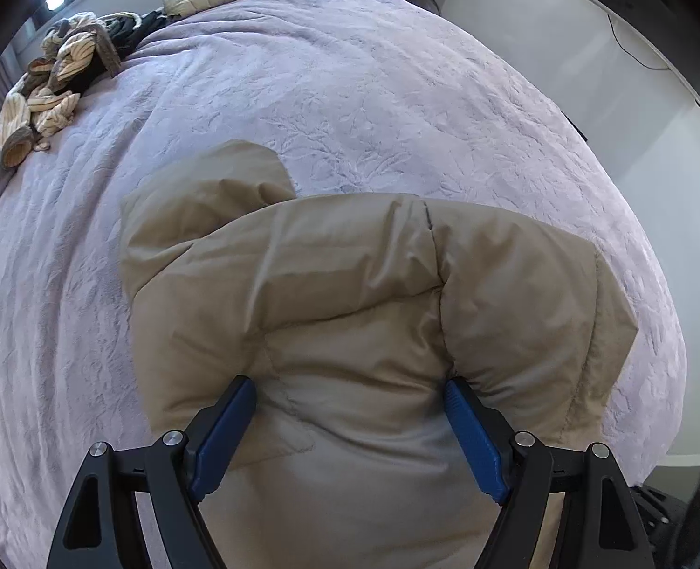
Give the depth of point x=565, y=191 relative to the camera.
approximately 27.3 cm
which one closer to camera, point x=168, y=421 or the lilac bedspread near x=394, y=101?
point x=168, y=421
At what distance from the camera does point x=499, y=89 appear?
approximately 33.4 cm
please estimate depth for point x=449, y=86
approximately 32.8 cm
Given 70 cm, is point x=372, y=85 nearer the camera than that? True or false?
true
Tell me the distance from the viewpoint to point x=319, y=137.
approximately 28.2 cm
